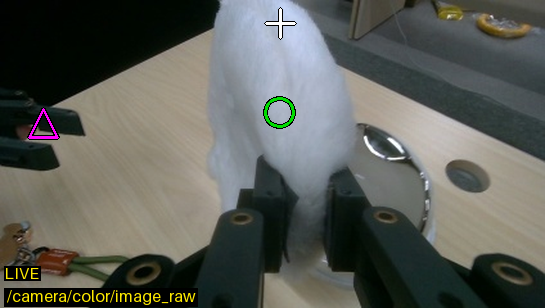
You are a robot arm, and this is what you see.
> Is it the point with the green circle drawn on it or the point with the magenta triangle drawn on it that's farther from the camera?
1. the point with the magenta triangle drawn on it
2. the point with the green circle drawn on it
1. the point with the magenta triangle drawn on it
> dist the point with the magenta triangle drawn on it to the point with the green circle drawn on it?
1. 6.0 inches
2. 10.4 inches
2. 10.4 inches
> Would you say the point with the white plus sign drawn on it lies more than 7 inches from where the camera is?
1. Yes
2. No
2. No
